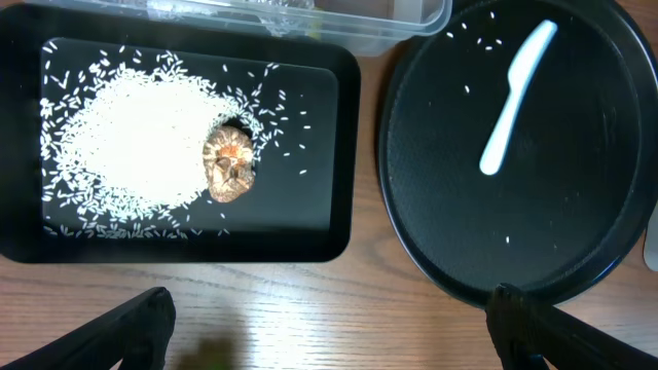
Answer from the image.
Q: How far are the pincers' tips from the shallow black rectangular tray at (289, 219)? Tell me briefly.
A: It measures 9.1 inches.
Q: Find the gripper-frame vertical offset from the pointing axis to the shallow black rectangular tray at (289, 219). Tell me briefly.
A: It's 3.9 inches down.
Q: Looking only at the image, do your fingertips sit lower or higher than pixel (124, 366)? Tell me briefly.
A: In the image, the fingertips appear higher than pixel (124, 366).
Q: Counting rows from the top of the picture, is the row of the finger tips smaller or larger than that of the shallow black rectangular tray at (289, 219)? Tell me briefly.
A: The row number is larger for the finger tips.
